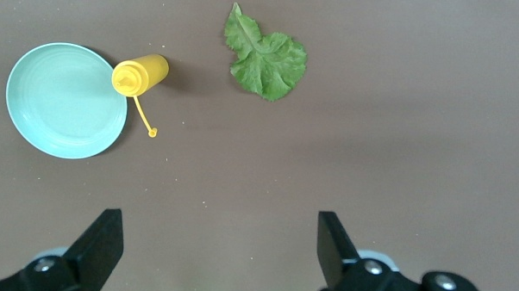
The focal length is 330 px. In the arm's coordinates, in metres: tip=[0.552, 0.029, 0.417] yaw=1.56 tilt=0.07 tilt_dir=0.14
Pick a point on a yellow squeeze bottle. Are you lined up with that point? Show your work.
Yellow squeeze bottle: pixel (134, 75)
Going straight down, the gripper lands at: (234, 88)
Gap right in the image ≈ -0.122 m
Gap up in the image ≈ 0.042 m
Image right, in the arm's axes = (cos(yaw), sin(yaw)) = (cos(1.56), sin(1.56)) = (0.011, 1.000)
Image up, in the arm's axes = (-sin(yaw), cos(yaw)) = (-1.000, 0.011)
Move = gap right * image right + gap up * image up = -0.122 * (0.011, 1.000) + 0.042 * (-1.000, 0.011) = (-0.043, -0.122) m
New position = tip + move = (0.552, 0.029) + (-0.043, -0.122) = (0.509, -0.093) m
Length of the move = sqrt((-0.043)^2 + (-0.122)^2) = 0.129 m
Lined up (within 0.02 m)? 0.129 >= 0.02, so no
